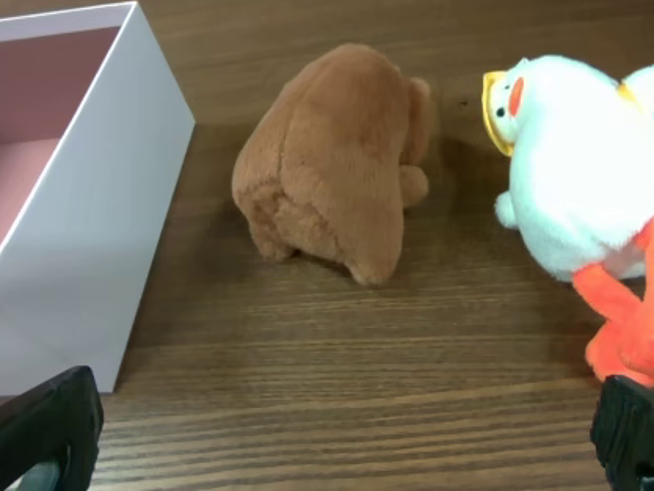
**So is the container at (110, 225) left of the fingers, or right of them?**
I'd say left.

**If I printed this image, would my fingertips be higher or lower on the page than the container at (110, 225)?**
In the image, the fingertips appear lower than the container at (110, 225).

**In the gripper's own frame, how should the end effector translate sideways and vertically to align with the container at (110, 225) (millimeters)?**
Move 118 millimeters left and 37 millimeters down.

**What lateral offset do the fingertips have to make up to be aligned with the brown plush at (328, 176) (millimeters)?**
Best guess: 12 millimeters left.

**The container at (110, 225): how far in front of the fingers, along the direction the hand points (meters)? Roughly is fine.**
About 0.14 meters.

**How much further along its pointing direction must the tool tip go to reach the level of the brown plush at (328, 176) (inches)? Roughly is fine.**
About 5 inches.

